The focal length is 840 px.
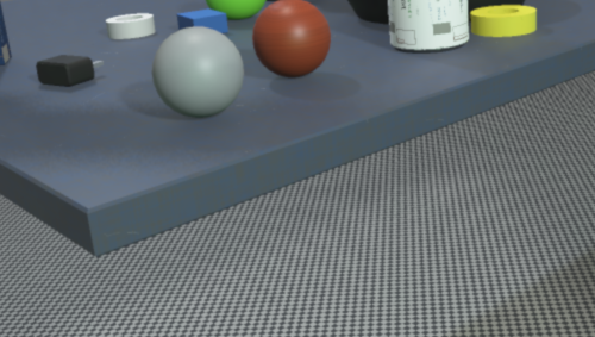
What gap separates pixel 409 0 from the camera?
2.445ft

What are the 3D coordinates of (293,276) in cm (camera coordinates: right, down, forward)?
(-1.0, 27.9, 218.1)

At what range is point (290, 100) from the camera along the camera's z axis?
651mm

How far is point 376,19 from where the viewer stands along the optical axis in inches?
36.09

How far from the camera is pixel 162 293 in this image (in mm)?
2170

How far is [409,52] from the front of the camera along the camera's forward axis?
30.24 inches

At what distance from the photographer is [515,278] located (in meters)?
2.052

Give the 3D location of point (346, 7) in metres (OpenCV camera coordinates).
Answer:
(0.062, -0.200, 1.037)

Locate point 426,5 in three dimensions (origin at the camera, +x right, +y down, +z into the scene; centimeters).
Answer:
(11.6, -14.6, 74.1)

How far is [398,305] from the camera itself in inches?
78.29

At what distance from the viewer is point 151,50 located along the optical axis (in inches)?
34.97

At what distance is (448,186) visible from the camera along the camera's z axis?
2.653m

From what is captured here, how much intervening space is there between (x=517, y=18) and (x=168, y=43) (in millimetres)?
363
